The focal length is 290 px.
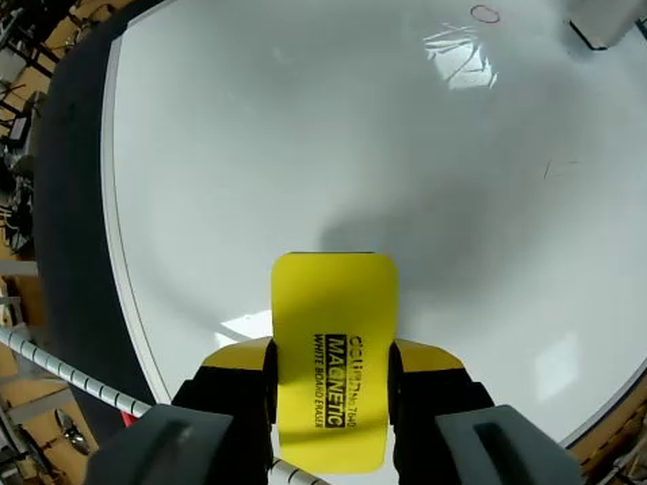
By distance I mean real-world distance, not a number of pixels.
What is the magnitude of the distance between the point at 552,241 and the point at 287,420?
207 mm

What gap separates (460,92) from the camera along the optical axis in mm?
172

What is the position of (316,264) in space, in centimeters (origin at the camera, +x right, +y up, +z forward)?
(-0.3, -0.8, 10.2)

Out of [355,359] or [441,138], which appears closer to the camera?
[355,359]

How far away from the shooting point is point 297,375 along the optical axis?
0.323 feet

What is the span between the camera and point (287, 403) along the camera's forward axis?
9.8 cm

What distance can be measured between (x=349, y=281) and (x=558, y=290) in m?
0.179

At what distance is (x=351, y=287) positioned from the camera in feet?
0.329

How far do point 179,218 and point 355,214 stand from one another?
0.399 ft

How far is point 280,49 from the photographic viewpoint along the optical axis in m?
0.184

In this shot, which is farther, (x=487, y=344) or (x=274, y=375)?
(x=487, y=344)

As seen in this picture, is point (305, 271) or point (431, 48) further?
point (431, 48)

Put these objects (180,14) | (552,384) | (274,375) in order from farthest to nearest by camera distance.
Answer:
1. (180,14)
2. (552,384)
3. (274,375)

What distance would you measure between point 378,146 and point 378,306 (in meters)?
0.115

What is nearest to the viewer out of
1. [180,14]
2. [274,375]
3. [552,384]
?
[274,375]

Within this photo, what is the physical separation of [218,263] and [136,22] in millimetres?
307

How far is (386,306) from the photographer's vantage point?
0.099m

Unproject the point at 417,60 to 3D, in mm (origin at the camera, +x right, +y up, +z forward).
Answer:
(71, 137, 176)

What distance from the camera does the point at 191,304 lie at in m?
0.179

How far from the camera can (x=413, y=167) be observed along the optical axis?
0.567ft

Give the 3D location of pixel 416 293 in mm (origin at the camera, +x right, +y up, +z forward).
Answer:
(57, -32, 169)

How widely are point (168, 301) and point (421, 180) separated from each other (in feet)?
0.632

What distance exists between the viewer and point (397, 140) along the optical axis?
0.174 meters
